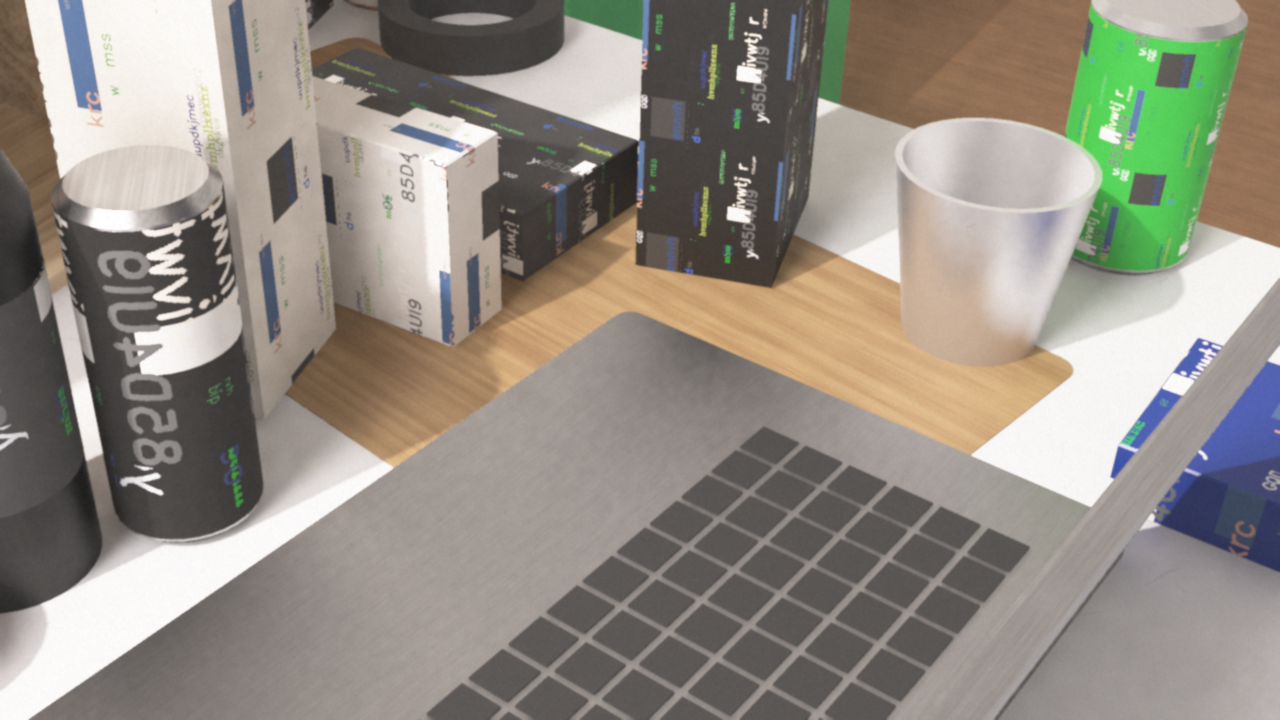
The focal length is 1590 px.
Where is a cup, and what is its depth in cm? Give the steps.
Location: (981, 253)
Edge pixels: (998, 119), (998, 365)
Size in pixels = 365 - 119 = 246 px
True size: about 10.6 cm
Distance from the camera = focal length * true size / size in pixels = 1590 * 10.6 / 246 = 68.5 cm
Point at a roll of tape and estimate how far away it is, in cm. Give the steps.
Location: (472, 42)
Edge pixels: (380, 38), (564, 38)
Size in pixels = 564 - 380 = 184 px
True size: about 10.5 cm
Distance from the camera = focal length * true size / size in pixels = 1590 * 10.5 / 184 = 90.7 cm
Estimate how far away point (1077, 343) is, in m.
0.688
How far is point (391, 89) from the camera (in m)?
0.795
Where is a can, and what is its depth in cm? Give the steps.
Location: (1151, 123)
Edge pixels: (1068, 116), (1215, 145)
Size in pixels = sqrt((1215 - 1068)^2 + (145 - 116)^2) = 150 px
True size: about 6.5 cm
Distance from the camera = focal length * true size / size in pixels = 1590 * 6.5 / 150 = 68.9 cm
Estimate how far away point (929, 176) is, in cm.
68.3
